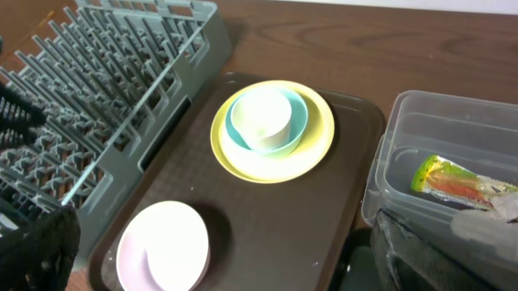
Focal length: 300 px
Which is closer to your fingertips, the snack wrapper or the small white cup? the small white cup
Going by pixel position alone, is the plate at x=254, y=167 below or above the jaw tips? above
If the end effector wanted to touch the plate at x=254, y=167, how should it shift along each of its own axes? right: 45 mm, down: 163 mm, forward: 293 mm
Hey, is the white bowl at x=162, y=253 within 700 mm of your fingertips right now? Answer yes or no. yes
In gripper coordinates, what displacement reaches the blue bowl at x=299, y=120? right: 103 mm, down: 92 mm, forward: 301 mm
